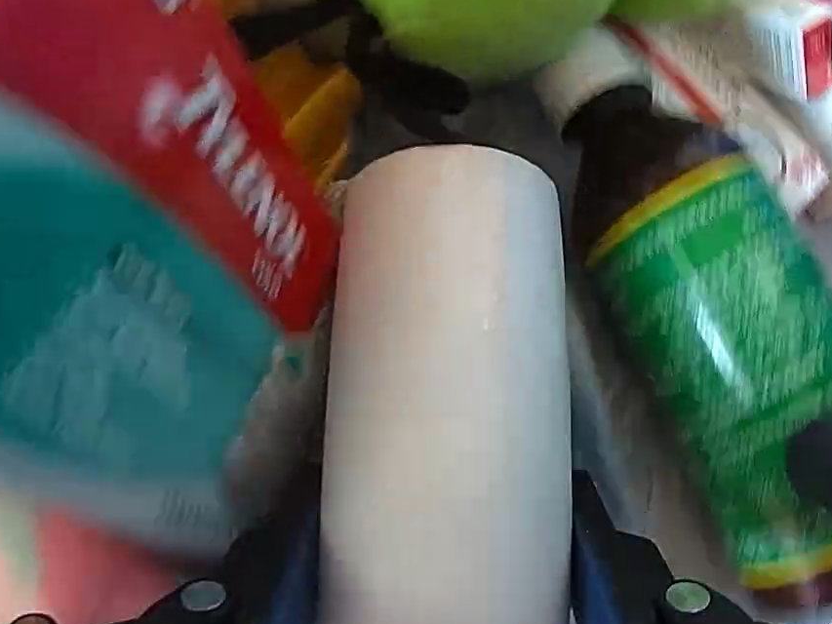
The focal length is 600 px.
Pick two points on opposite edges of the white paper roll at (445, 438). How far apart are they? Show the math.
Real span ~ 4.3 cm
Opposite edges: (326, 436), (569, 442)
Apparent span = sqrt((569 - 326)**2 + (442 - 436)**2) = 243 px
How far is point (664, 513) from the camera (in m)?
0.131
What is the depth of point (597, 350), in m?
0.141
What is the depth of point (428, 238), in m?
0.106
